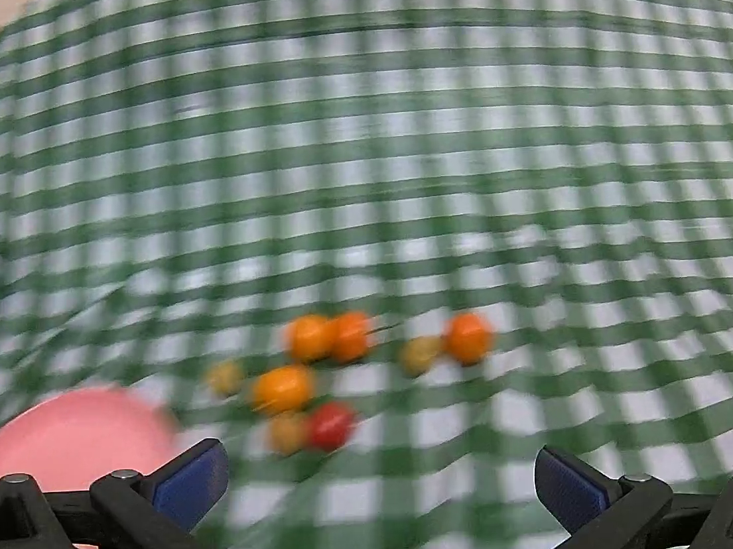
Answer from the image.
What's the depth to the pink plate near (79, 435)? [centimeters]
Roughly 33.3 cm.
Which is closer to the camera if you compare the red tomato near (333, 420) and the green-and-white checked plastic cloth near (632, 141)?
The red tomato.
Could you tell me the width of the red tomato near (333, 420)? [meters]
Roughly 0.030 m.
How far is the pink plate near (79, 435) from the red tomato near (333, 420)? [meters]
Roughly 0.208 m.
